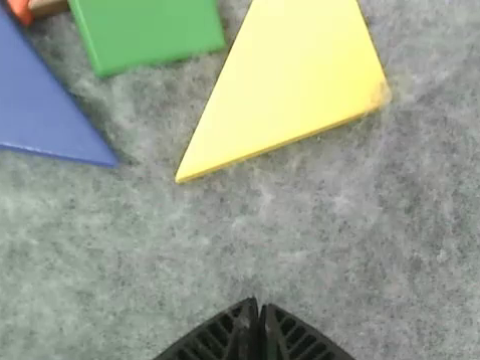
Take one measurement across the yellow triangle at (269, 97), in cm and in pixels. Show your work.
Physical size ≈ 3.6 cm
Edges: (242, 23), (286, 144)
Size in the image = sqrt((286 - 242)^2 + (144 - 23)^2) = 129 px
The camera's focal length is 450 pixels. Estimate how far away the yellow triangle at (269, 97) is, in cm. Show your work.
Distance from the camera = focal length * physical size / size in the image = 450 * 3.6 / 129 = 12.6 cm
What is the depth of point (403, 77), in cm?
14.7
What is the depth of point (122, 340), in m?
0.125
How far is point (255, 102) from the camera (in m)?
0.132
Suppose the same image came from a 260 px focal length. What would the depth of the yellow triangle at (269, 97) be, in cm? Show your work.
Distance from the camera = focal length * physical size / size in the image = 260 * 3.6 / 129 = 7.3 cm
